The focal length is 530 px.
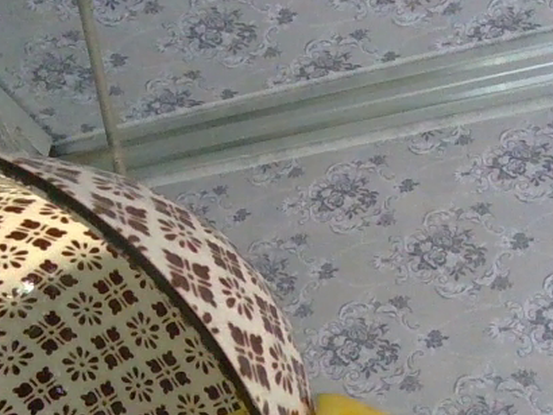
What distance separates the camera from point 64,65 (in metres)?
0.399

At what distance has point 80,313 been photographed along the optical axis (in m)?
0.121

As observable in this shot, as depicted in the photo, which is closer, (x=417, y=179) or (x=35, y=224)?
(x=35, y=224)

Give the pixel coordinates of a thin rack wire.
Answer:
(91, 35)

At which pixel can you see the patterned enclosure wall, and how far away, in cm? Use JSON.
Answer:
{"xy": [503, 241], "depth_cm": 34.1}

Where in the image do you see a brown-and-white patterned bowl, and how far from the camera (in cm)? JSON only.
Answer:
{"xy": [30, 346], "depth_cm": 12.2}

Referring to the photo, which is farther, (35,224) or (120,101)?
(120,101)

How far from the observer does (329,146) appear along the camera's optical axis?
1.377 feet

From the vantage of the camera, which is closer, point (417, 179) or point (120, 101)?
point (417, 179)

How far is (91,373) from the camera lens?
12.3 cm

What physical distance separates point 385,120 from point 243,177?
12.1 cm

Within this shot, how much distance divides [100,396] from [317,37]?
12.48 inches

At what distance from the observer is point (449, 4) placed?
360mm

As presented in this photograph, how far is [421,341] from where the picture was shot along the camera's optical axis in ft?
1.063

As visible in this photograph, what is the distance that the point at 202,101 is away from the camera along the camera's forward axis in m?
0.432

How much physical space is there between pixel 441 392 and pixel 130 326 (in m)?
0.242

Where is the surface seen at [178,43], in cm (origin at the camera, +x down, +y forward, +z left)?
(-11.8, 38.6, 7.0)

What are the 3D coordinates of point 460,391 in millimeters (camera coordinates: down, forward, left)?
(108, 302, -108)

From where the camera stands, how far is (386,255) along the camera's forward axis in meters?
0.360

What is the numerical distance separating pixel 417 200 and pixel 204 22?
0.195 meters
